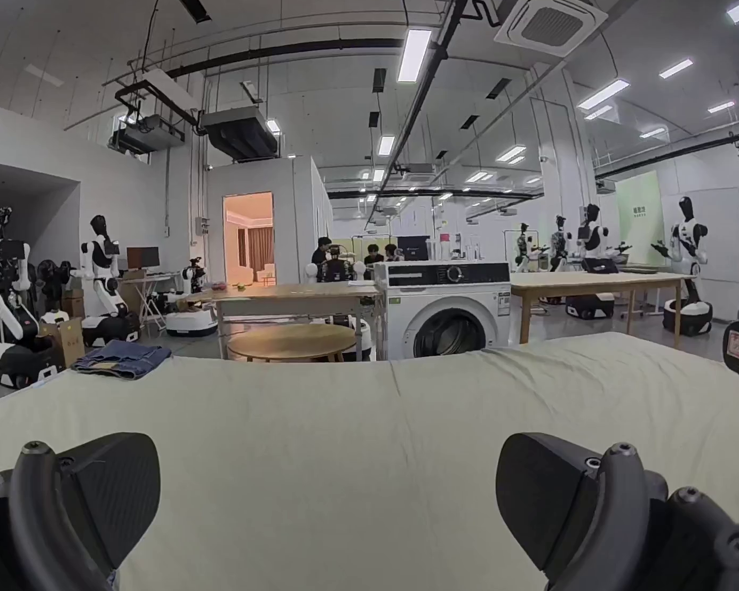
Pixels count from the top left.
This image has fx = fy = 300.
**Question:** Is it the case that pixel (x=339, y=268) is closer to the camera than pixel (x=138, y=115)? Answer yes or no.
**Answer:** yes

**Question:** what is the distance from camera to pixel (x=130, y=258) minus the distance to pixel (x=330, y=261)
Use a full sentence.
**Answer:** Along the optical axis, pixel (x=130, y=258) is offset behind pixel (x=330, y=261) by 1.17 m.

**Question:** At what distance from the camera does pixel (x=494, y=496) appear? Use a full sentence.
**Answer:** Looking through the camera, pixel (x=494, y=496) is about 0.32 m away.

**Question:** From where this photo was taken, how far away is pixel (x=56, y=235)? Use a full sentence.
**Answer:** The estimated depth of pixel (x=56, y=235) from the camera is 2.92 m.

